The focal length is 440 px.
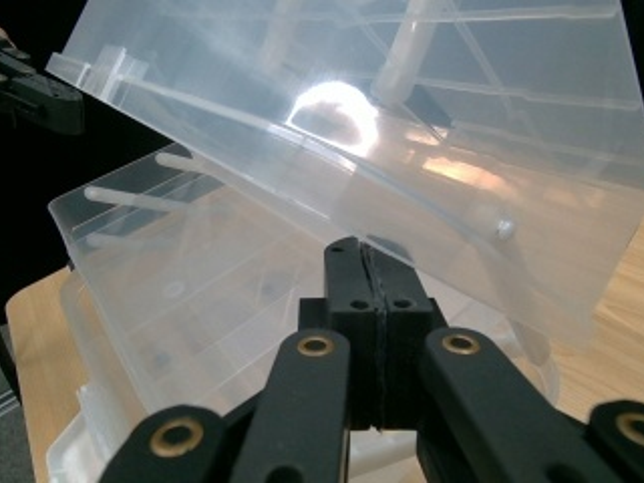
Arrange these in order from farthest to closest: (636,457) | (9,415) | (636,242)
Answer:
(9,415) → (636,242) → (636,457)

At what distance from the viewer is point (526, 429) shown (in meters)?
0.051

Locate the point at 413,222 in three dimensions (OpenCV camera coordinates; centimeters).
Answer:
(1.9, -0.4, 9.2)

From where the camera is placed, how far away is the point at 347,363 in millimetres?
65

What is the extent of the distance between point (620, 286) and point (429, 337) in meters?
0.368

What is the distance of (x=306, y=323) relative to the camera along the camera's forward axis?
87 millimetres

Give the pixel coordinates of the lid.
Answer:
(423, 151)

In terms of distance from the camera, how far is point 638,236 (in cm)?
40.0

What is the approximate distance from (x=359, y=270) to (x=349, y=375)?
0.032 metres

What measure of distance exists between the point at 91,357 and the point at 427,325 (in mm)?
274

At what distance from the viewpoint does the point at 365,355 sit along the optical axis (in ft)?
0.257

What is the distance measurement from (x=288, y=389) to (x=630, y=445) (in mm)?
41

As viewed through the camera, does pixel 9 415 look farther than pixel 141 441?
Yes

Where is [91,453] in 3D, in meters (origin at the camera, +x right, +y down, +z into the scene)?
(-0.134, 0.124, 0.254)

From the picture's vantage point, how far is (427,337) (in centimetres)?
7.1

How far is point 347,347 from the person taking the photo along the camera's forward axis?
0.225ft

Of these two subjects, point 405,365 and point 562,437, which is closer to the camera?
point 562,437

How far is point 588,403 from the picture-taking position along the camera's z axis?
28.6cm
